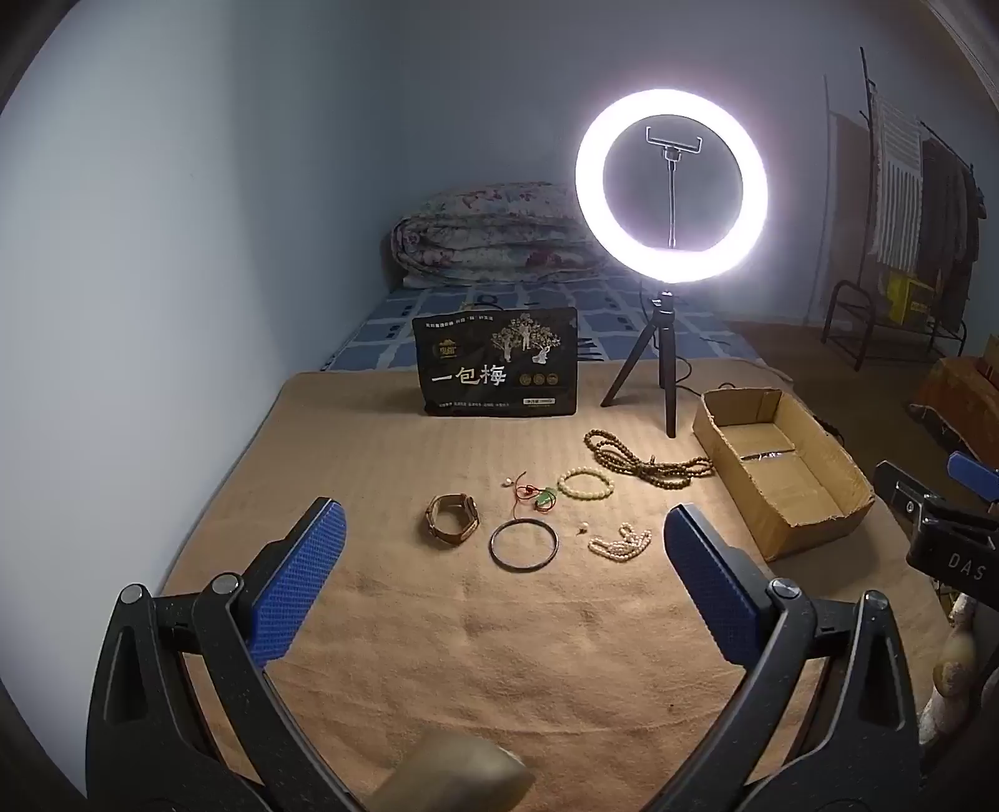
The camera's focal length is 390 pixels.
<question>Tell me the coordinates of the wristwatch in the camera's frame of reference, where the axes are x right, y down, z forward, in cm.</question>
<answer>(-5.5, 12.1, 42.7)</answer>
